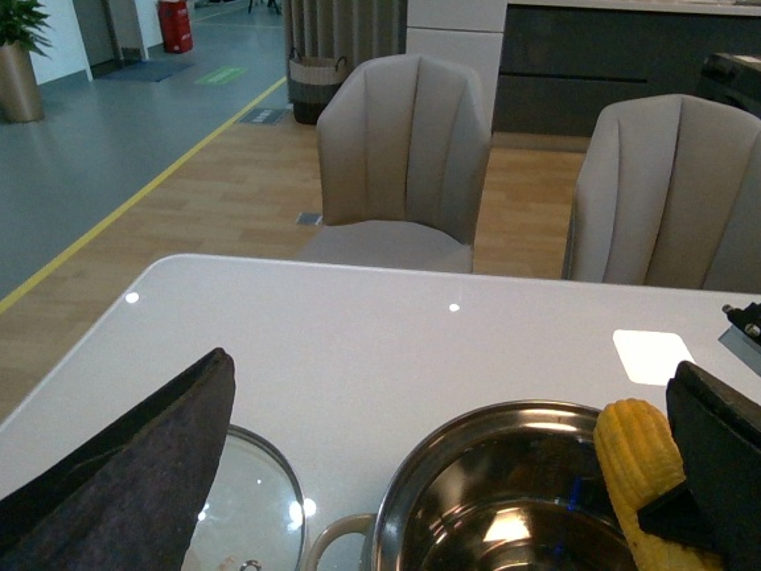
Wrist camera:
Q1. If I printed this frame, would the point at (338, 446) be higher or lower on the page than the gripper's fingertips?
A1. The point at (338, 446) is lower in the frame.

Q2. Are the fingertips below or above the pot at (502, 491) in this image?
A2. The fingertips appear above the pot at (502, 491) in the image.

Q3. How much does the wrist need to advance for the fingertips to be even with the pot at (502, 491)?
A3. Roughly 16.9 cm.

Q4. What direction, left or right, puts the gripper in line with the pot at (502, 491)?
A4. Looks like right.

